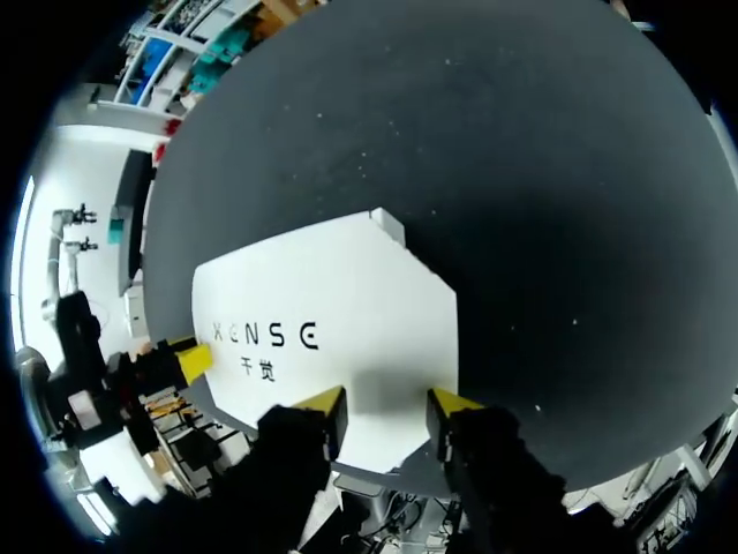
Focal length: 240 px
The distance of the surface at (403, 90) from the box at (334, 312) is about 17.2cm.
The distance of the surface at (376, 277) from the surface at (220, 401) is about 20.7cm.
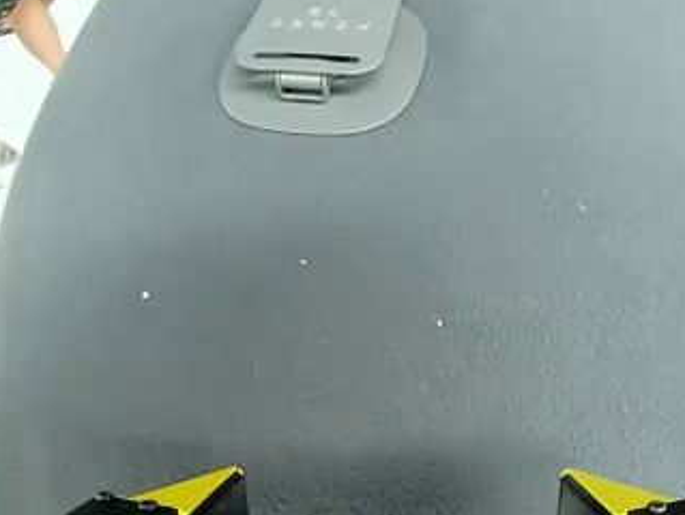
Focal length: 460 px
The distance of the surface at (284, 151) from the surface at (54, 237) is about 10.4cm.
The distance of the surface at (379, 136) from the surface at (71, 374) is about 14.3cm.
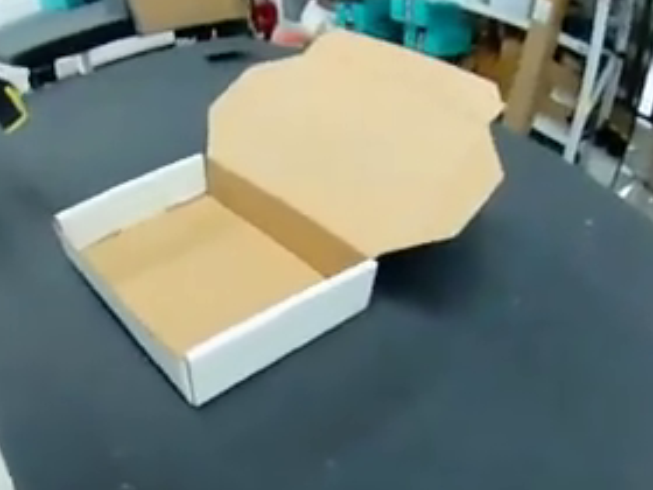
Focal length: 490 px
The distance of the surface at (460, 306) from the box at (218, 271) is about 18.0cm.
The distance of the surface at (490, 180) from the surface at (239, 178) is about 19.7cm.
